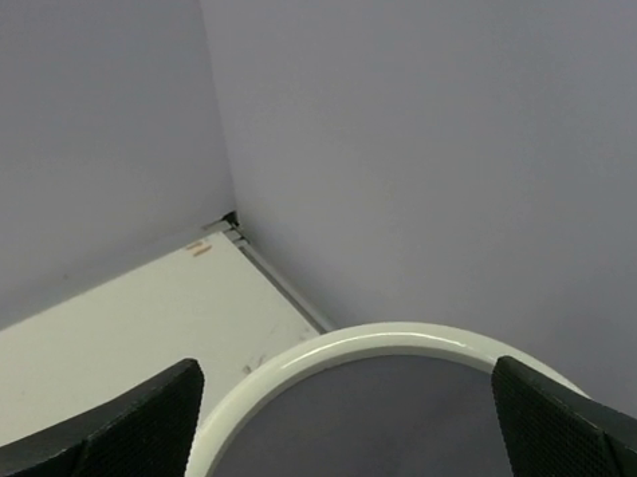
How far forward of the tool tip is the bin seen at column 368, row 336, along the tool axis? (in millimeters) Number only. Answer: 112
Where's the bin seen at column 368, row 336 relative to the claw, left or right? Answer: right
